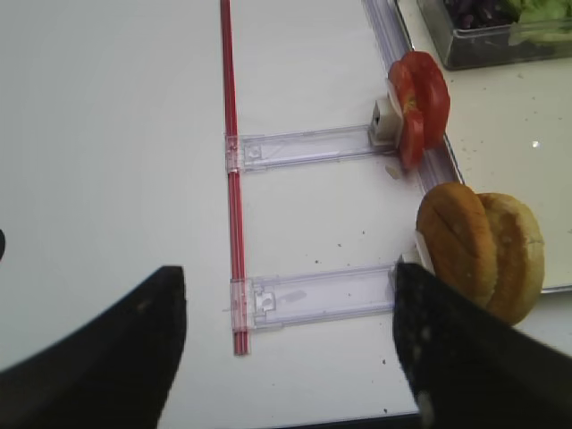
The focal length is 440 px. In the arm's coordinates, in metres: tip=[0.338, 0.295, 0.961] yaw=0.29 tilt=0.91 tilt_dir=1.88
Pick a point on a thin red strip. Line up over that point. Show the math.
Thin red strip: at (231, 179)
Where the gripper would land: (293, 390)
Error right in the picture: about -0.052 m
Error up in the picture: about 0.172 m
Picture right, in the arm's axes = (cos(yaw), sin(yaw)) = (cos(0.29), sin(0.29)) = (0.958, 0.286)
Picture up, in the arm's axes = (-sin(yaw), cos(yaw)) = (-0.286, 0.958)
Move = error right * picture right + error up * picture up = -0.052 * (0.958, 0.286) + 0.172 * (-0.286, 0.958) = (-0.099, 0.150) m
Goal = tip + move = (0.338, 0.295) + (-0.099, 0.150) = (0.239, 0.445) m
Distance to move = sqrt((-0.099)^2 + 0.150^2) = 0.180 m
Already lined up (within 0.02 m)? 0.180 >= 0.02, so no
